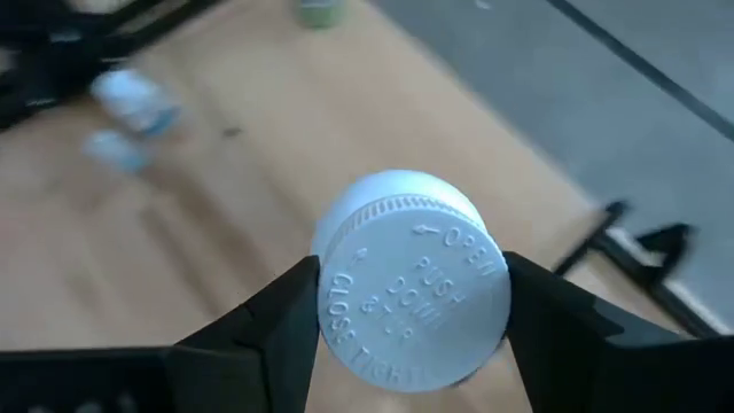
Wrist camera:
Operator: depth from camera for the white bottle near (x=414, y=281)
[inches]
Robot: 3.6 inches
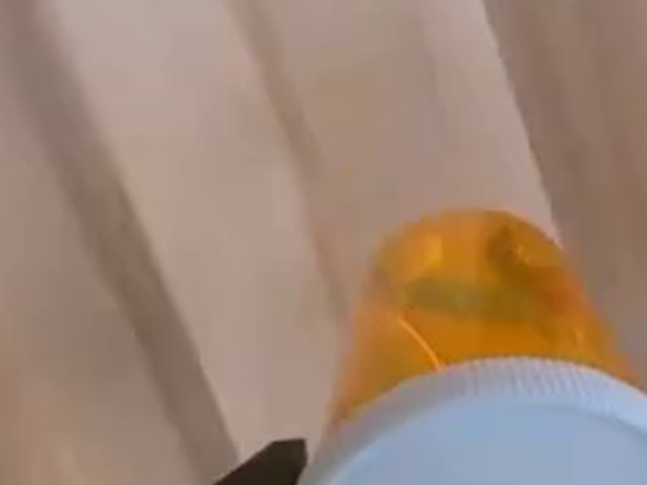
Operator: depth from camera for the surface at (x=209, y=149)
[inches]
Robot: 7.9 inches
